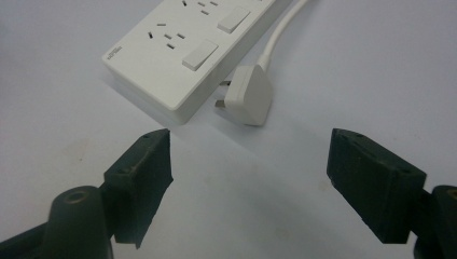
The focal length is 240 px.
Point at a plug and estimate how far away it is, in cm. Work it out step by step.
Pixel: (246, 103)
Edges: (237, 120), (261, 67)
Span in the image = sqrt((261 - 237)**2 + (120 - 67)**2) = 58 px
Real span ~ 4.1 cm
Distance from the camera = focal length * real span / span in the image = 240 * 4.1 / 58 = 17.0 cm
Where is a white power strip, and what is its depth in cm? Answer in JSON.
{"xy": [178, 54], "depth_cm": 18.4}
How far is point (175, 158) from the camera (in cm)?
17.6
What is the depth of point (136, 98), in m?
0.200
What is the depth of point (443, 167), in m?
0.156
